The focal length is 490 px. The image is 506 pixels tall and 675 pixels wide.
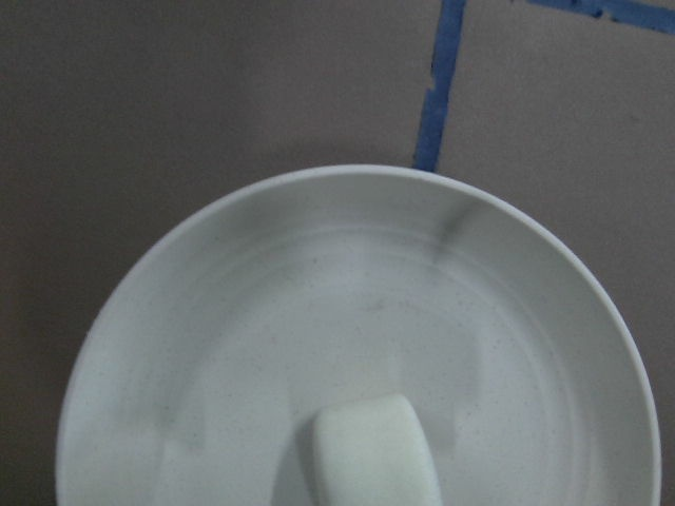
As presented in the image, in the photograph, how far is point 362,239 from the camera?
0.650ft

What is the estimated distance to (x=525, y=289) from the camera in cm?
19.4

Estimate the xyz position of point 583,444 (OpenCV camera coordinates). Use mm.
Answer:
(98, 75, 194)

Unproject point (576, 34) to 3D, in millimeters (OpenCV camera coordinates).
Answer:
(102, -95, 208)

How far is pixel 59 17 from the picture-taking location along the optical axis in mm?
202

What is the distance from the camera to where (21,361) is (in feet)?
0.68

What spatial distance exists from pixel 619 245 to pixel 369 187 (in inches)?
4.50

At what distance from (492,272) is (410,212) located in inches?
1.62

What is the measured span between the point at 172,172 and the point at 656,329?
0.22 m

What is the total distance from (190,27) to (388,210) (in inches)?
4.45

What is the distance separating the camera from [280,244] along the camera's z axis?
19.7cm

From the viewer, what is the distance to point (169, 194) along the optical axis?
20.8 centimetres

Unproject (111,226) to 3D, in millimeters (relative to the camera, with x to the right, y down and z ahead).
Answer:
(-96, -13, 208)

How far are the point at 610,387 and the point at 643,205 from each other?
0.266ft

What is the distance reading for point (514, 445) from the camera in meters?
0.20

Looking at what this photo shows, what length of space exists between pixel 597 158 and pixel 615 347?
8.1 cm

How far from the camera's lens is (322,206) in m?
0.19

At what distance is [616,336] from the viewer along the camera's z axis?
188 mm
